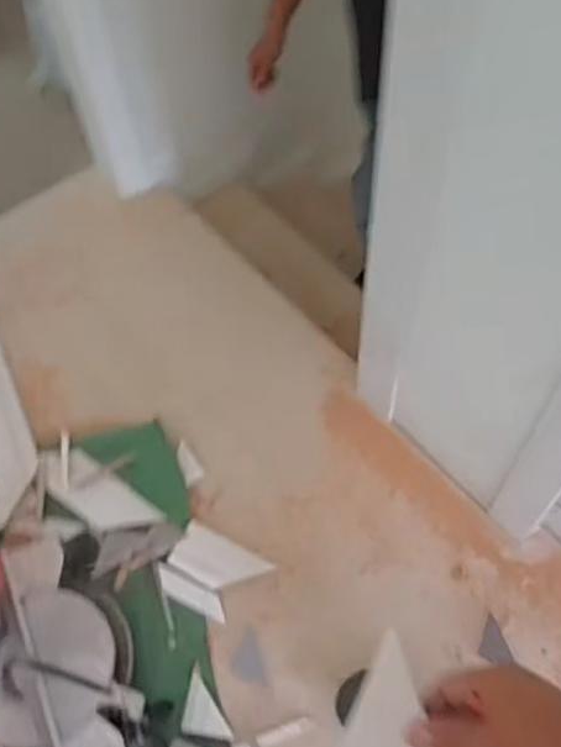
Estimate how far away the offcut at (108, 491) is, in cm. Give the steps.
Edge pixels: (46, 453), (137, 527)
Real span ≈ 24.7 cm
Span in pixels = √((137 - 46)² + (527 - 453)²) = 117 px
Focal length ≈ 750 px
Distance from the camera = focal length × real span / span in pixels = 750 × 24.7 / 117 = 158.3 cm
